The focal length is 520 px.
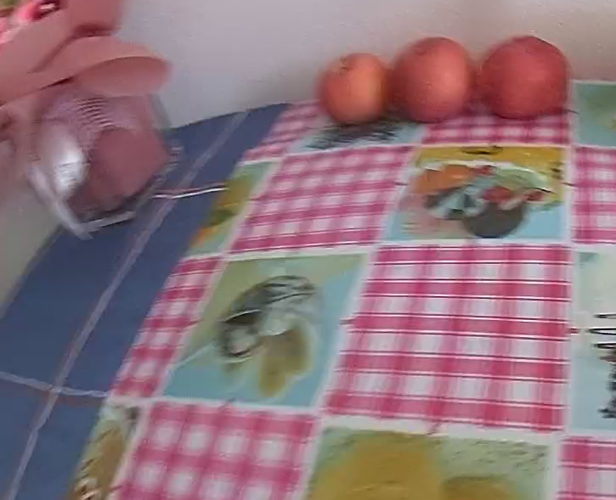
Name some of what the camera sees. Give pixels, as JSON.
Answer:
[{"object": "pink bouquet", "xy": [36, 53]}]

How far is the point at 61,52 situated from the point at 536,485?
1.520ft

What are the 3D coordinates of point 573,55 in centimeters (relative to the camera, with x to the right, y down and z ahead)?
(23.1, -20.2, 43.2)

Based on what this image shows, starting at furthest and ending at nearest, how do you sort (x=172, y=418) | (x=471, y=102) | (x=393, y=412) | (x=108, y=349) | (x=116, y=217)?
1. (x=116, y=217)
2. (x=471, y=102)
3. (x=108, y=349)
4. (x=172, y=418)
5. (x=393, y=412)

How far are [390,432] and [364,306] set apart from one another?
88 mm

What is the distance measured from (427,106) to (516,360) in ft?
0.852

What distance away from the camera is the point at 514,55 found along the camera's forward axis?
15.13 inches

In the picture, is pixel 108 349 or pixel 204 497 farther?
pixel 108 349

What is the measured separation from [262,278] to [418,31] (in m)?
0.299

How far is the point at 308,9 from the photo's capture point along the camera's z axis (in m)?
0.514

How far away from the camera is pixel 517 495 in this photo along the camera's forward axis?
0.191 meters

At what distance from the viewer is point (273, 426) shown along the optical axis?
26.7 cm

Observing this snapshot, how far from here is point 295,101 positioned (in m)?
0.586

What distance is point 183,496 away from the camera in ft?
0.842

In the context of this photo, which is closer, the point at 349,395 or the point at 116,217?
the point at 349,395

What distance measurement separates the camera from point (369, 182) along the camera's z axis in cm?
39.2

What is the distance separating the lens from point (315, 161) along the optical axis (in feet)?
1.472

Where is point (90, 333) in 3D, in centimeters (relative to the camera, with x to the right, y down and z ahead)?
(-18.4, 5.6, 40.8)
